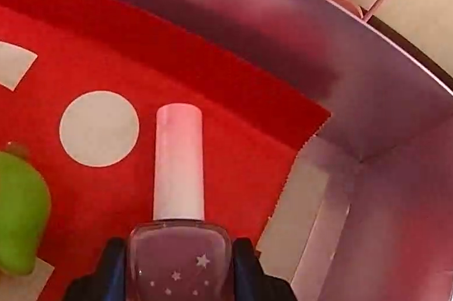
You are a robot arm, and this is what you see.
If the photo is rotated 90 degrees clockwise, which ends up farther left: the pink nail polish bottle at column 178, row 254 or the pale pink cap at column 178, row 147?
the pink nail polish bottle
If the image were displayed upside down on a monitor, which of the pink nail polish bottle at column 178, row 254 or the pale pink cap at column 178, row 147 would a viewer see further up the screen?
the pink nail polish bottle
